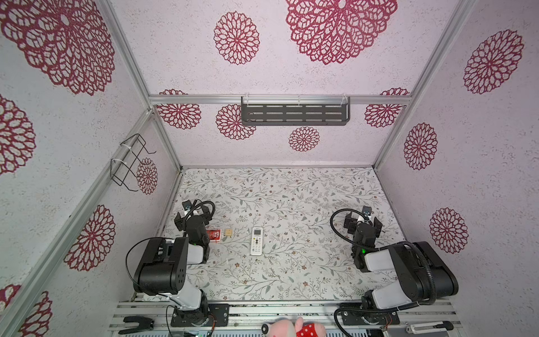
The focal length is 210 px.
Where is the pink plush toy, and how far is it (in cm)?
(281, 327), 67.4 cm
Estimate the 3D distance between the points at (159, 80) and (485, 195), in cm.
126.8
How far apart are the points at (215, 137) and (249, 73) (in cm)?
38.7
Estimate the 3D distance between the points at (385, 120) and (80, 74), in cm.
123.5
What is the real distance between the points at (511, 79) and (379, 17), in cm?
44.2
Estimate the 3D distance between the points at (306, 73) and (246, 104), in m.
0.287
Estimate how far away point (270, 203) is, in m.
1.073
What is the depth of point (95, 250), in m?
0.681
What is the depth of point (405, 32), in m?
0.773
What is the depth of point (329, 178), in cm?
118.1
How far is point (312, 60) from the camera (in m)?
0.840
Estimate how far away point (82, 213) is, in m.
0.594
